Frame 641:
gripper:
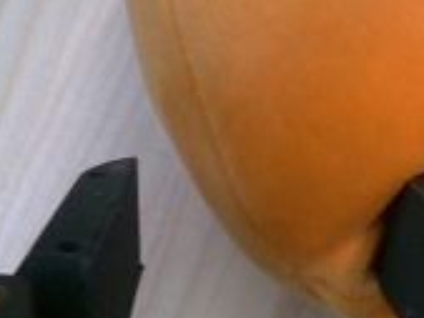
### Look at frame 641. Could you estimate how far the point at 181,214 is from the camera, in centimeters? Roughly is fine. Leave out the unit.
18

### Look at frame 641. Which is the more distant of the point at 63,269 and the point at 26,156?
point at 26,156

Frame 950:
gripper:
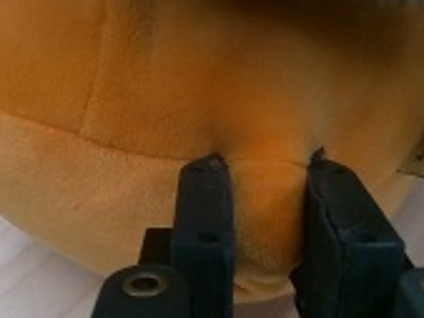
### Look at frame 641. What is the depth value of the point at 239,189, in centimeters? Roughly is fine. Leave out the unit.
8

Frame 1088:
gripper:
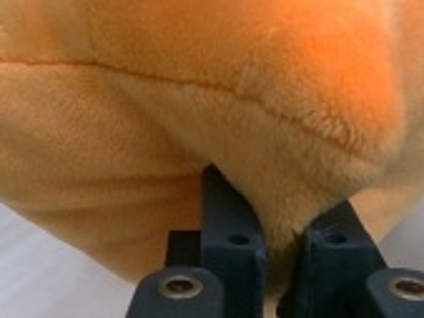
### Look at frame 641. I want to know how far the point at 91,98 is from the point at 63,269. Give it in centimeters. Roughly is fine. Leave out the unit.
12

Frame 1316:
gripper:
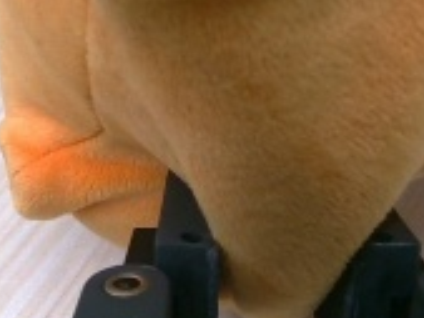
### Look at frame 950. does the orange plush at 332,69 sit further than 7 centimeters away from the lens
yep

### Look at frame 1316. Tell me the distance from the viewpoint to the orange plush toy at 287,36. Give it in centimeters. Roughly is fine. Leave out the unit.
7

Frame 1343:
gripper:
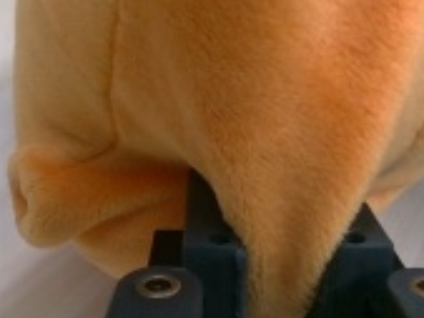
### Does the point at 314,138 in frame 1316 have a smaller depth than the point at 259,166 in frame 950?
yep

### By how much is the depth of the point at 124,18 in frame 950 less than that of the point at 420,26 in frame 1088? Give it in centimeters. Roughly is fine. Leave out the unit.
2

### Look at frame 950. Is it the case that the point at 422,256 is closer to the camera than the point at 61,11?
nope

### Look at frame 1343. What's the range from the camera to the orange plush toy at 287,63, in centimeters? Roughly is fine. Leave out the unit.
7

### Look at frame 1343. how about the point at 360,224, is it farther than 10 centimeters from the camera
nope

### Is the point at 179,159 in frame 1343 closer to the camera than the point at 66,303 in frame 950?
yep

